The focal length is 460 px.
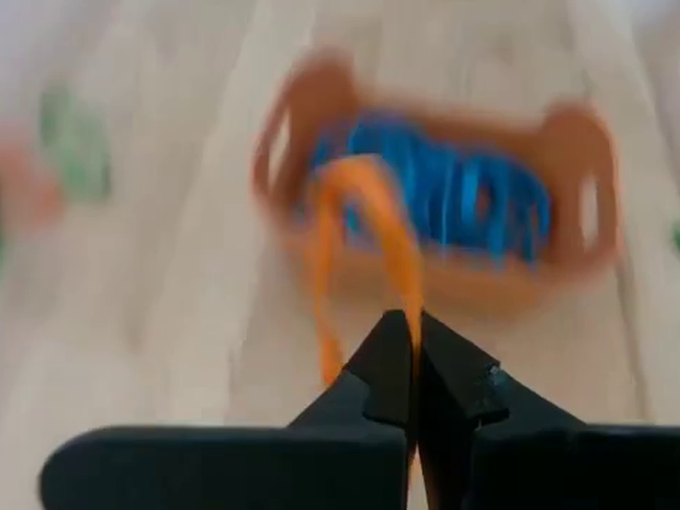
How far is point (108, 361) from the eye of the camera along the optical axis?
21.3cm

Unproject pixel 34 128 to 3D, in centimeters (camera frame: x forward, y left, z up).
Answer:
(27.8, 17.9, 7.5)

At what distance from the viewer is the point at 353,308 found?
0.225 meters

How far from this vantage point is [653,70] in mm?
312

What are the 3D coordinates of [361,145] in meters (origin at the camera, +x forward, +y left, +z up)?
(0.229, -0.011, 0.055)

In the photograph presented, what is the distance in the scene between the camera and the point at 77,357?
21.3 centimetres

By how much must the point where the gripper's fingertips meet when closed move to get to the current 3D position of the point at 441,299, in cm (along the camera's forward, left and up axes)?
(11.2, -3.3, -0.2)

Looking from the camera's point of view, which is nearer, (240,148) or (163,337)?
(163,337)

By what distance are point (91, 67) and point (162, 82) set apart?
49mm

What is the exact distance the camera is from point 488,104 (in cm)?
29.3

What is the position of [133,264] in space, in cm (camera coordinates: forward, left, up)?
(23.6, 10.3, -0.5)

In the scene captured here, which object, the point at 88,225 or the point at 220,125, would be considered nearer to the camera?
the point at 88,225

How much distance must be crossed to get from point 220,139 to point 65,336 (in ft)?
0.437

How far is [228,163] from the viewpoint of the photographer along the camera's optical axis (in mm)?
268

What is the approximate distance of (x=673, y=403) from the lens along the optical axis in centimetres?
20.3

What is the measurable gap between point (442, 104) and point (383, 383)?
0.848 ft

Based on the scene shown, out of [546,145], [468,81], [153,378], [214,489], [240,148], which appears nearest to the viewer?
[214,489]

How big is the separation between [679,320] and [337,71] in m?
0.214

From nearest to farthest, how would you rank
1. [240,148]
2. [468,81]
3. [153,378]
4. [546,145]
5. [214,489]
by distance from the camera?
[214,489] → [153,378] → [546,145] → [240,148] → [468,81]

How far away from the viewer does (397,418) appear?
0.060 m

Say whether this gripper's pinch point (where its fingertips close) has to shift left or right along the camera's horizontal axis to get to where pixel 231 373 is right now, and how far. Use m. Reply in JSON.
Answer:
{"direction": "left", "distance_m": 0.065}

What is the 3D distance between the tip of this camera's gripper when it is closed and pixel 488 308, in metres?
0.127

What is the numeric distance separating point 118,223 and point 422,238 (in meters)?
0.160

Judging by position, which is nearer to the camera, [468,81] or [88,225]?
[88,225]

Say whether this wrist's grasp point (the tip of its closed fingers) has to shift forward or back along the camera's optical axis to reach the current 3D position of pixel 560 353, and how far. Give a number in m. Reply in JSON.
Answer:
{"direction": "forward", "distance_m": 0.106}

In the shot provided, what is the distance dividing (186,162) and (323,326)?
0.423 feet

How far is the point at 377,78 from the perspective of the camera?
302 millimetres
